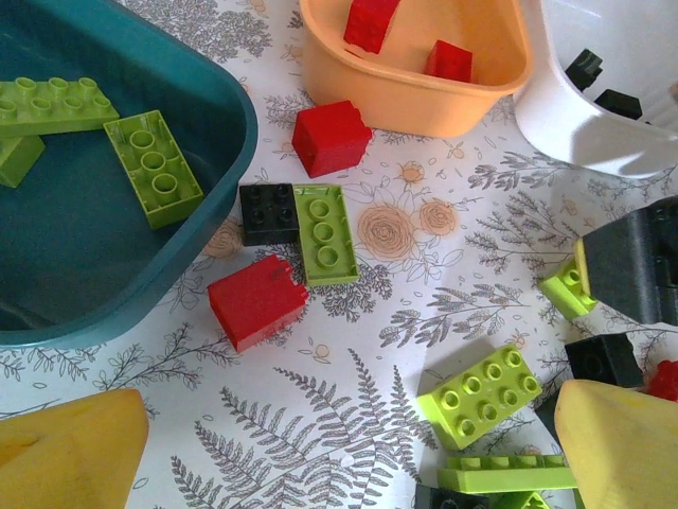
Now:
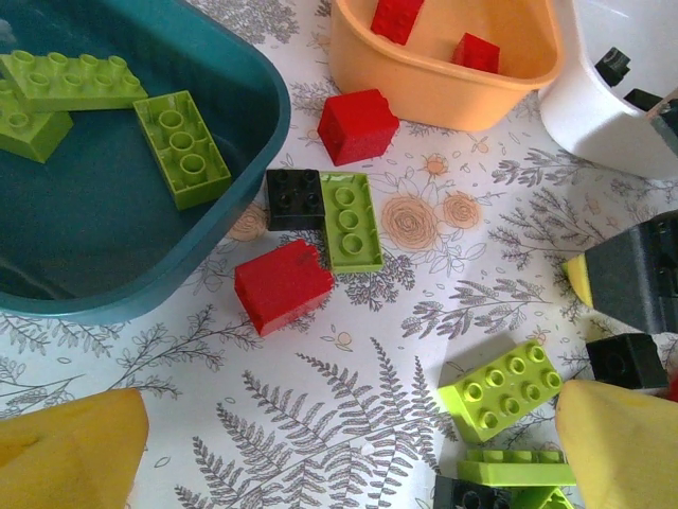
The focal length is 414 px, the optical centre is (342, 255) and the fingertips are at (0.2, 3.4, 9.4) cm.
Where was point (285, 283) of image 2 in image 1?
[259, 299]
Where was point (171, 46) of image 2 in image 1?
[139, 66]
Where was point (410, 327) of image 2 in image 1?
[388, 336]
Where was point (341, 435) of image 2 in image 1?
[320, 448]
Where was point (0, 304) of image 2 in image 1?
out of view
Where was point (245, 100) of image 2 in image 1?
[214, 117]
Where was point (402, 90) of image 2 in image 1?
[373, 101]
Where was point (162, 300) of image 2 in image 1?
[138, 320]
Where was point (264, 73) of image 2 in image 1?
[230, 91]
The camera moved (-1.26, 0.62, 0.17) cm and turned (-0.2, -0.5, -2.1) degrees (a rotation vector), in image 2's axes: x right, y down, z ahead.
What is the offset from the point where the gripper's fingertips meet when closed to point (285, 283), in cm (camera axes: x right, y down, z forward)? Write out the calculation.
Same point in image 1: (259, 299)
Lens distortion: small
With the camera's turn undone = (259, 299) rotated by (0.2, 0.5, 2.1) degrees = (261, 294)
Shift in x = 261 - 285 = -24 px
Pixels from centre = 261 - 342 = -81 px
Depth = (focal length * move right - pixels from centre * move ahead) / shift = (414 * (-1.26) - (-81) * 0.17) / (-24) = (-521.64 - (-13.77)) / (-24) = -507.87 / (-24) = 21.2 cm
Right of the camera = (x - centre x) * depth / focal length = (285 - 342) * 21.2 / 414 = -2.9 cm
Down from the camera = (y - centre y) * depth / focal length = (283 - 255) * 21.2 / 414 = 1.4 cm
Offset = (right, down, depth) - fingertips = (-2.9, 1.4, 21.2) - (0.2, 3.4, 9.4) = (-3.1, -2.0, 11.8) cm
Between the fingers? no
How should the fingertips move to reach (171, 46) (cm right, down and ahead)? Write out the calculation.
Same point in image 1: (139, 66)
Lens distortion: small
With the camera's turn undone = (139, 66) rotated by (0.2, 0.5, 2.1) degrees = (150, 58)
Shift in x = 150 - 171 = -21 px
Pixels from centre = 150 - 342 = -192 px
Depth = (focal length * move right - pixels from centre * move ahead) / shift = (414 * (-1.26) - (-192) * 0.17) / (-21) = (-521.64 - (-32.64)) / (-21) = -489 / (-21) = 23.3 cm
Right of the camera ≈ -9.8 cm
Down from the camera ≈ -11.9 cm
Offset = (right, down, depth) - fingertips = (-9.8, -11.9, 23.3) - (0.2, 3.4, 9.4) = (-10.0, -15.3, 13.9) cm
Between the fingers? no
